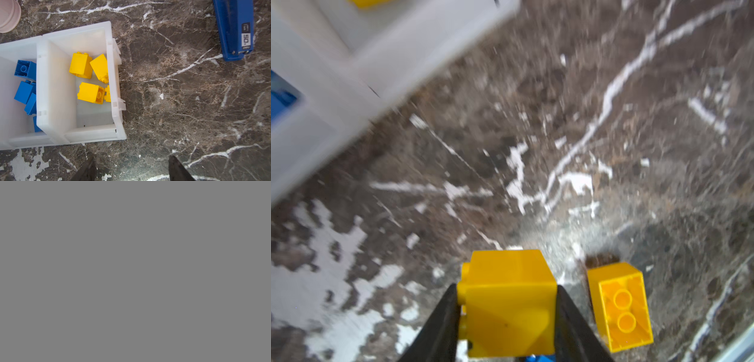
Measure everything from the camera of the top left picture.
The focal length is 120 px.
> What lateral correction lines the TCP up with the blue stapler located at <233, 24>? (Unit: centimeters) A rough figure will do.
Right 18 centimeters
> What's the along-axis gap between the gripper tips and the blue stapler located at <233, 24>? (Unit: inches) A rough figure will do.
7 inches
